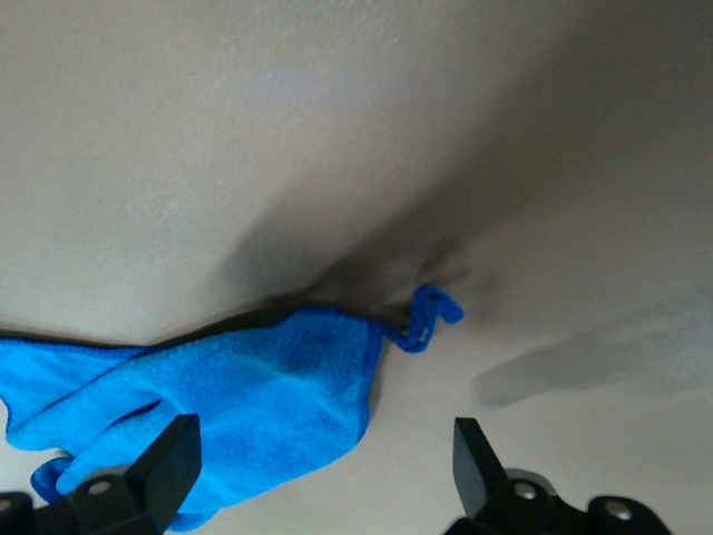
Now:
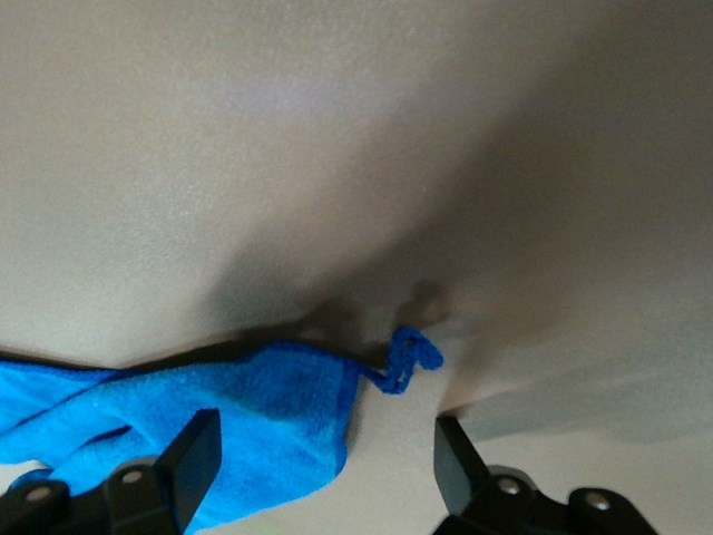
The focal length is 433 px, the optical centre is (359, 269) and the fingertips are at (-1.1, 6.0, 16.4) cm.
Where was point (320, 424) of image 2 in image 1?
[347, 381]
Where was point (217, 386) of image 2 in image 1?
[249, 349]
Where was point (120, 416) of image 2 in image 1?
[153, 387]
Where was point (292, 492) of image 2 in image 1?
[314, 461]
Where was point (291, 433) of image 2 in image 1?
[318, 394]
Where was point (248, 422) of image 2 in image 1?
[274, 391]
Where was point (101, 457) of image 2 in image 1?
[131, 432]
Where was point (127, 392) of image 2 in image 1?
[159, 364]
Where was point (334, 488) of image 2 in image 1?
[353, 458]
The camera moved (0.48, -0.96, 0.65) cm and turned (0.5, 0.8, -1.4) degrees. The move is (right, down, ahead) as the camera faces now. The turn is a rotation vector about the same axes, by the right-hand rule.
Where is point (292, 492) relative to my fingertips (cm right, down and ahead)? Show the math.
In image 1: (314, 461)
Lens distortion: small
With the camera's turn undone = (314, 461) rotated by (-0.5, -0.8, 1.4) degrees = (303, 465)
Disparity in y = 465 - 492 = -27 px
Pixels from centre = 465 - 269 = 196 px
Depth = (focal length · move down - pixels from centre · move ahead) / disparity = (433 · (-0.96) - 196 · 0.65) / (-27) = (-415.68 - 127.4) / (-27) = -543.08 / (-27) = 20.1 cm
Right of the camera = (x - centre x) · depth / focal length = (292 - 359) · 20.1 / 433 = -3.1 cm
Down from the camera = (y - centre y) · depth / focal length = (492 - 269) · 20.1 / 433 = 10.4 cm
Offset = (right, down, depth) - fingertips = (-3.1, 10.4, 20.1) - (-1.1, 6.0, 16.4) = (-2.0, 4.4, 3.7) cm
Between the fingers? no
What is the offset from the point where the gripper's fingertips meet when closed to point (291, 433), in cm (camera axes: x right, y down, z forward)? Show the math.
In image 1: (318, 394)
Lens distortion: small
With the camera's turn undone = (318, 394) rotated by (-0.5, -0.8, 1.4) degrees = (309, 397)
Disparity in y = 397 - 433 = -36 px
Pixels from centre = 397 - 269 = 128 px
Depth = (focal length · move down - pixels from centre · move ahead) / disparity = (433 · (-0.96) - 128 · 0.65) / (-36) = (-415.68 - 83.2) / (-36) = -498.88 / (-36) = 13.9 cm
Right of the camera = (x - centre x) · depth / focal length = (291 - 359) · 13.9 / 433 = -2.2 cm
Down from the camera = (y - centre y) · depth / focal length = (433 - 269) · 13.9 / 433 = 5.3 cm
Offset = (right, down, depth) - fingertips = (-2.2, 5.3, 13.9) - (-1.1, 6.0, 16.4) = (-1.1, -0.7, -2.5) cm
Between the fingers? yes
